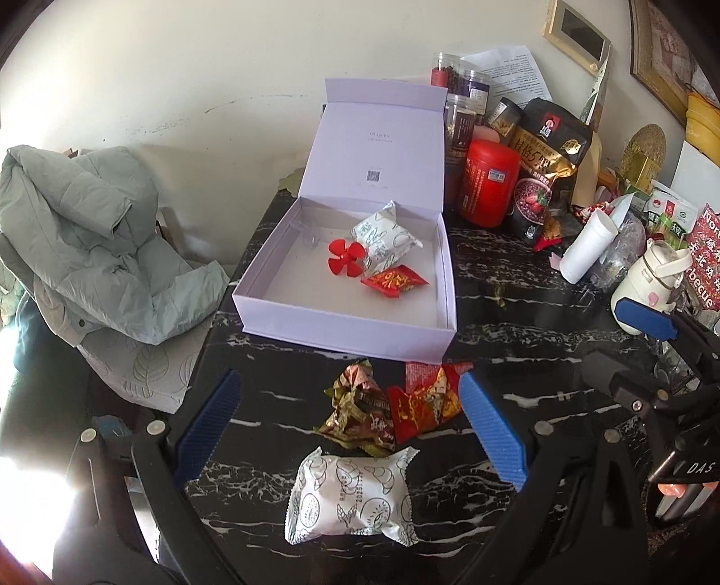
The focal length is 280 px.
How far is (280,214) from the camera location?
486 millimetres

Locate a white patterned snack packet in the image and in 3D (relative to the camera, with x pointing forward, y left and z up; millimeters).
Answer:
[348,497], at (151, 2, -144)

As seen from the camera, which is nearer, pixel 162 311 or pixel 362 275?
pixel 362 275

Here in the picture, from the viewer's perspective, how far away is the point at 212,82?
46.8 cm

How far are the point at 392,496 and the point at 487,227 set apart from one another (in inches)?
18.66

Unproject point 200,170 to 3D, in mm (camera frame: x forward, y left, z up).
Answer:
(641, 424, 329)

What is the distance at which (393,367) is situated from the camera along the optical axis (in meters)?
0.28

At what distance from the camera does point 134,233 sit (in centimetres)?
58.9

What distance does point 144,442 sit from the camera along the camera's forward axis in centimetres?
5.4

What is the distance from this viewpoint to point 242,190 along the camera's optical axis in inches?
27.15

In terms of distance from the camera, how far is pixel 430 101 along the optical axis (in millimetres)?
412

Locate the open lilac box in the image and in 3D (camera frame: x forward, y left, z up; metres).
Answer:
(346, 330), at (0.263, 0.004, -0.041)

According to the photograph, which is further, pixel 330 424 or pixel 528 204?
pixel 528 204

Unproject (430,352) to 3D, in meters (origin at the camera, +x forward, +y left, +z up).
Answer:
(0.265, -0.080, -0.064)

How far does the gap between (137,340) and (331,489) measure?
0.60m

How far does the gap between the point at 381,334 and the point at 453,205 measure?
36.7cm

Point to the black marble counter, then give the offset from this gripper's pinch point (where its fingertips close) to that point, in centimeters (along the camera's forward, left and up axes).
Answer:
(517, 355), offset (15.5, -20.1, -4.6)

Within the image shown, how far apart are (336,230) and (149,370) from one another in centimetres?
55.9

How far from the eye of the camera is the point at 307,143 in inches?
23.58

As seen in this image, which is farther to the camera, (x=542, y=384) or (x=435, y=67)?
(x=435, y=67)
